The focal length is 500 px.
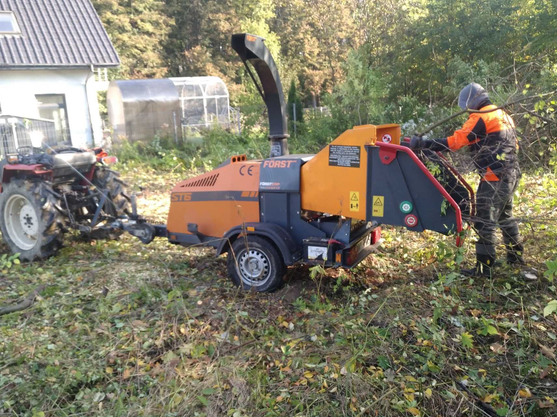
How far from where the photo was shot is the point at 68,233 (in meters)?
7.06

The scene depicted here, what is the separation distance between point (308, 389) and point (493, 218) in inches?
103

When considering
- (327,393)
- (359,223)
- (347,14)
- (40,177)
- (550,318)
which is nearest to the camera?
(327,393)

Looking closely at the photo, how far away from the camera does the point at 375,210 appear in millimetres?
4523

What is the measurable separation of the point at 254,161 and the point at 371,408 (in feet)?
9.91

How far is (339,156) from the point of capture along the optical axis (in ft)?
15.2

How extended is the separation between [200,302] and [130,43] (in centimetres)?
2220

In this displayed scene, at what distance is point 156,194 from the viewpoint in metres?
10.2

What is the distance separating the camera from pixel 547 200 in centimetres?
473

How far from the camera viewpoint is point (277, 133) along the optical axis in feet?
18.8

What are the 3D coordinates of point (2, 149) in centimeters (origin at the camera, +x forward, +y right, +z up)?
(1234, -683, 147)

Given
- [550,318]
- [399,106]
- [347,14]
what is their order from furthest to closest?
[347,14]
[399,106]
[550,318]

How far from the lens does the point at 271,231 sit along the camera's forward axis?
491 centimetres

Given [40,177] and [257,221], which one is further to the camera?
[40,177]

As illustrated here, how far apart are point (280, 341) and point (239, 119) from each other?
13850mm

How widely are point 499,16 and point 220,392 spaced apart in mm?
12958

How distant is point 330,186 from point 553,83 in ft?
11.6

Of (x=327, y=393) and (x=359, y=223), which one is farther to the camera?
(x=359, y=223)

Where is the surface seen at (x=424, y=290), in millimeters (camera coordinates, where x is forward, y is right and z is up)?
(4562, 1308, -742)

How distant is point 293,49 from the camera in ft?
87.6

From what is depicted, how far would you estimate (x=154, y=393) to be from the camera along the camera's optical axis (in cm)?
349

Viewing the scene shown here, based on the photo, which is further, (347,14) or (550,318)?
(347,14)

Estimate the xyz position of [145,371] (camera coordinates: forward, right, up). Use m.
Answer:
(3.79, -1.01, -1.23)
